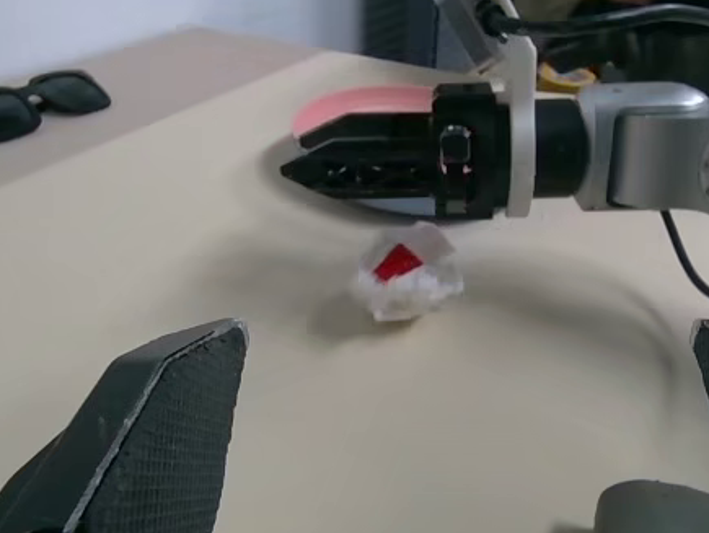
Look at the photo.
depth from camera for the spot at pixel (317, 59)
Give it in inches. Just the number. 31.5
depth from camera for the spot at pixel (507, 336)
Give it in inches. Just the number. 13.0
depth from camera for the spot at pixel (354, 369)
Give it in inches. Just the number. 12.0
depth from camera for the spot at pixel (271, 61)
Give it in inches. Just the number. 30.8
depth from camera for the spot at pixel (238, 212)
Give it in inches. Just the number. 17.2
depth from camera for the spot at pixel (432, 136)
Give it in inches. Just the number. 11.5
